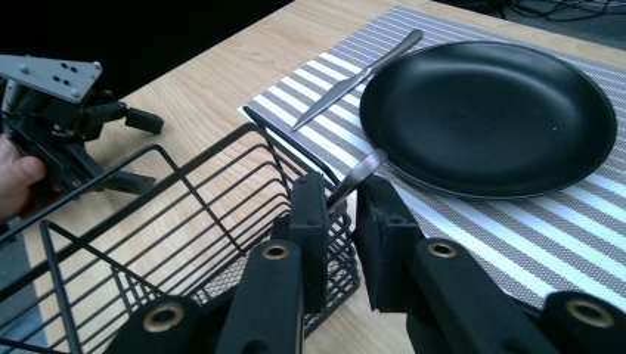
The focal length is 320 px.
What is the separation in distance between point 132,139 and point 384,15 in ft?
1.273

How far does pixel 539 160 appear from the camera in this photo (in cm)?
26.9

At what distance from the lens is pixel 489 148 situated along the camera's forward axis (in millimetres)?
286

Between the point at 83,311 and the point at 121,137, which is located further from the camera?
the point at 121,137

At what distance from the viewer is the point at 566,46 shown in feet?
1.187

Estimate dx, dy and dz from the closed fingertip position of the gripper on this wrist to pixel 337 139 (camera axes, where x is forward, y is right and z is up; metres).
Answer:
(0.223, 0.017, 0.046)

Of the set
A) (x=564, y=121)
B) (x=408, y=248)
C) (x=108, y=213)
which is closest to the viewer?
(x=408, y=248)

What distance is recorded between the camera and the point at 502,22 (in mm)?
410

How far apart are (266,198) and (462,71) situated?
0.823 ft

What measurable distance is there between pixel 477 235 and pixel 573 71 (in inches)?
7.45

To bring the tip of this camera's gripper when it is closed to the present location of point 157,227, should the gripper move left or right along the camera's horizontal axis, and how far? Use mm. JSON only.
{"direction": "left", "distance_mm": 158}

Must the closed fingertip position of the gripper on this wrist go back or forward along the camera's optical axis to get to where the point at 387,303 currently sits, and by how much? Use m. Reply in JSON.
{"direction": "back", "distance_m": 0.033}

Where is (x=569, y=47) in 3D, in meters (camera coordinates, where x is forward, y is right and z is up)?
(0.359, 0.289, 0.145)

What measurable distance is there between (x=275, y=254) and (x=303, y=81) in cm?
36.3

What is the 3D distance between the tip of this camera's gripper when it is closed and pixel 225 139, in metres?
0.090

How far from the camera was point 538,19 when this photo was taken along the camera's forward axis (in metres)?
1.423

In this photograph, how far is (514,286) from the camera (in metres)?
0.222

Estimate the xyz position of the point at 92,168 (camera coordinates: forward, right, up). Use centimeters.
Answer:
(29.8, -20.6, 0.7)

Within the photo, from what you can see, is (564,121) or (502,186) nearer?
(502,186)

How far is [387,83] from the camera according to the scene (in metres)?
0.344

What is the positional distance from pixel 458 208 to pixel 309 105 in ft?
0.656

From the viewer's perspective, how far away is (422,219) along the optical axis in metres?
0.265

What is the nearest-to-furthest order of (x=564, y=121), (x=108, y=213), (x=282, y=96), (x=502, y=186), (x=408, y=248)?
(x=408, y=248) < (x=502, y=186) < (x=564, y=121) < (x=108, y=213) < (x=282, y=96)

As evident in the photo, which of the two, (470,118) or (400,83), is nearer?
(470,118)

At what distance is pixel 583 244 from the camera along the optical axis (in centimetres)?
23.1

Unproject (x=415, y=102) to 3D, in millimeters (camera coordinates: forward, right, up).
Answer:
(335, 108, 78)

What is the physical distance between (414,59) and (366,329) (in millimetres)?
281
